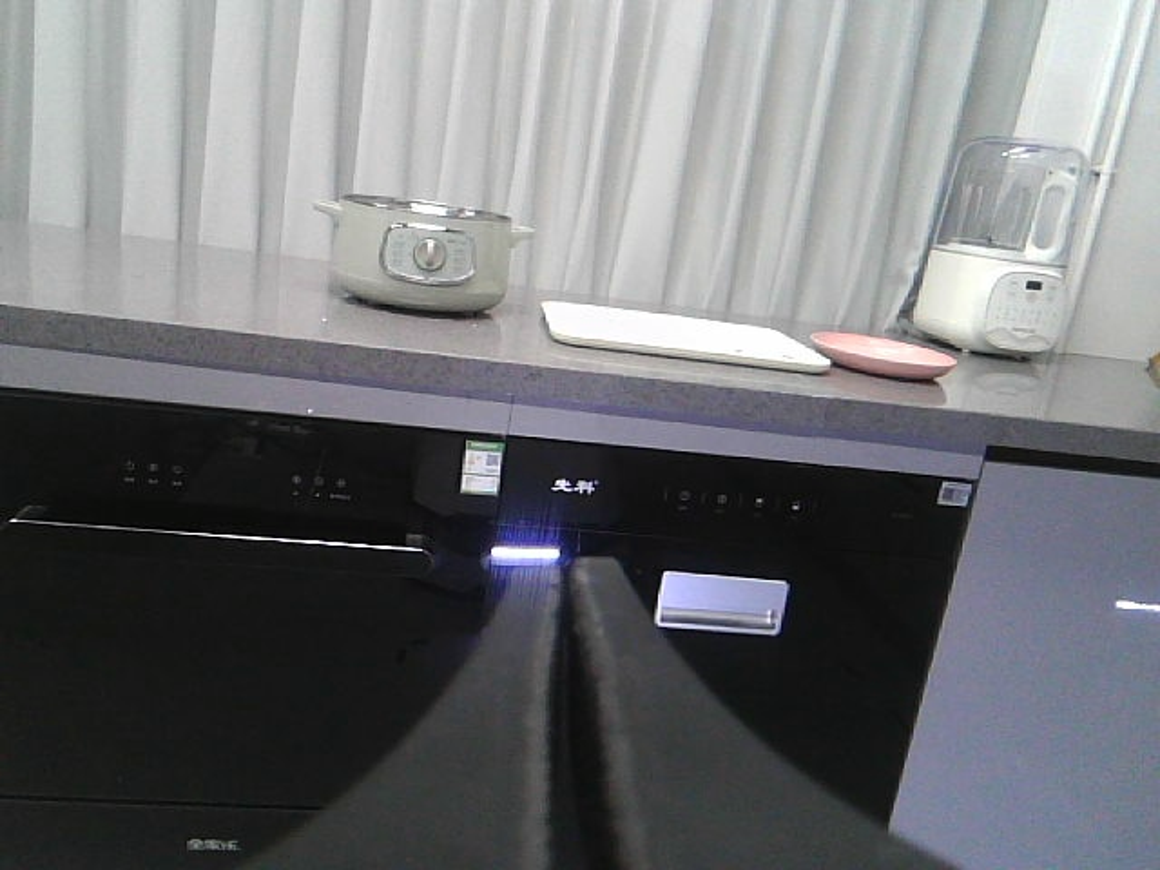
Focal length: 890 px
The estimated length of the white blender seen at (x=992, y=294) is 354 mm.
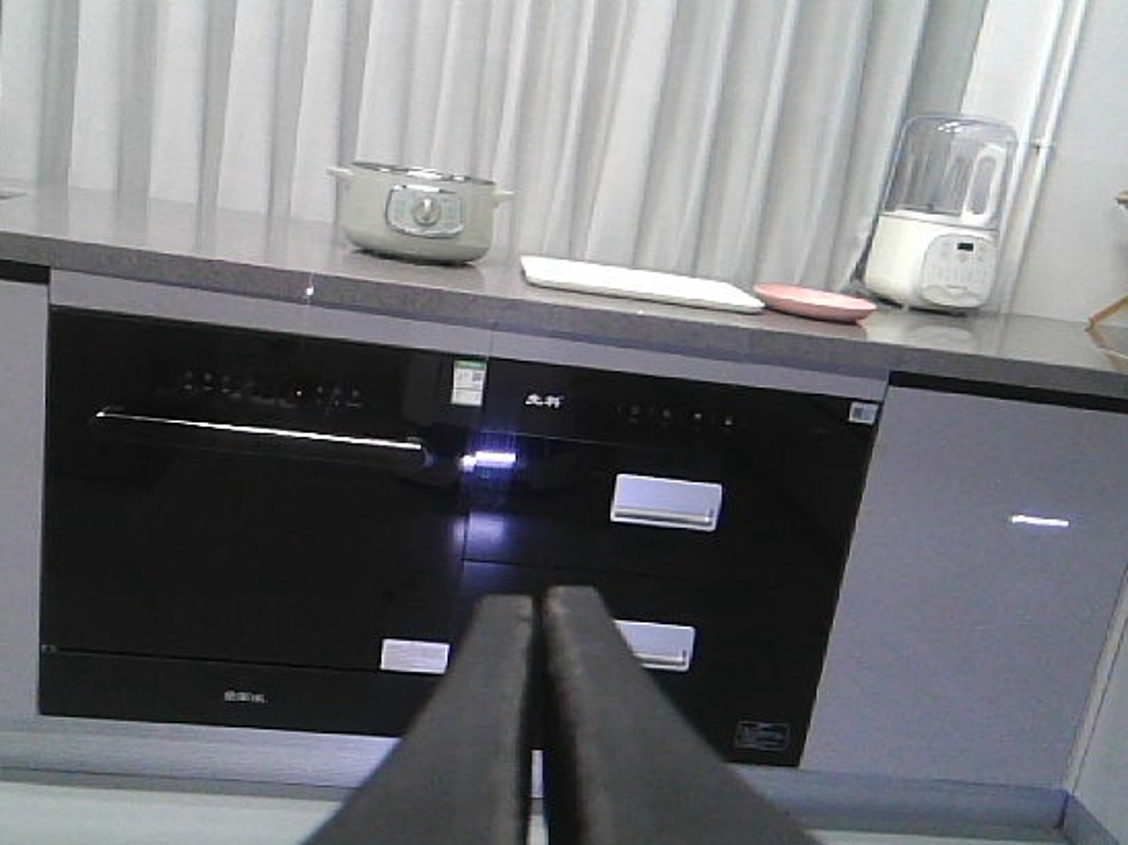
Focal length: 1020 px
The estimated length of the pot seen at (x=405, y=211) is 240 mm.
